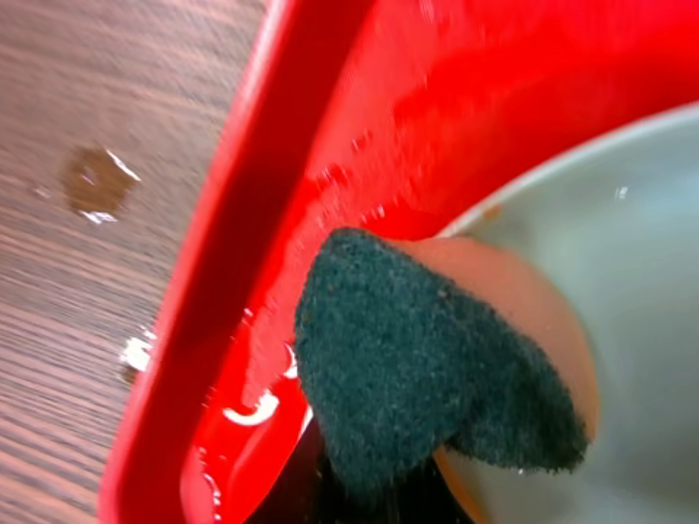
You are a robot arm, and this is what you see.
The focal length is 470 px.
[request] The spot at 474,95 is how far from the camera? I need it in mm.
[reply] Looks like 99 mm.
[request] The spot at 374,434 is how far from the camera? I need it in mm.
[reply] Looks like 65 mm.
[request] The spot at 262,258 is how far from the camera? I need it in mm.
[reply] Looks like 112 mm.
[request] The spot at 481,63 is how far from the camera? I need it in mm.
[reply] Looks like 97 mm.
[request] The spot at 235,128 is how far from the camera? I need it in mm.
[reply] Looks like 94 mm.
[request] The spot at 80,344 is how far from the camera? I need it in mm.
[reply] Looks like 129 mm.
